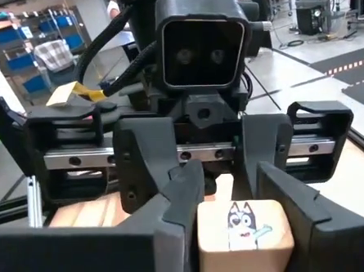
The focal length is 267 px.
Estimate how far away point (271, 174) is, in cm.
9.2
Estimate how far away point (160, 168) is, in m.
0.124
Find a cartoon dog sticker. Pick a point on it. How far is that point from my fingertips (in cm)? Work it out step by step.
Where the fingertips would meet: at (231, 171), depth: about 10.9 cm
Cartoon dog sticker: at (245, 224), depth: about 7.1 cm
Forward = object depth - fingertip depth = 7.1 - 10.9 = -3.8 cm
Right of the fingertips: about 0.0 cm
Down from the fingertips: about 0.8 cm
Straight-line distance = sqrt(forward^2 + right^2 + down^2) = sqrt((-3.8)^2 + 0.0^2 + 0.8^2) = 3.9 cm
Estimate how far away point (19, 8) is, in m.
4.043
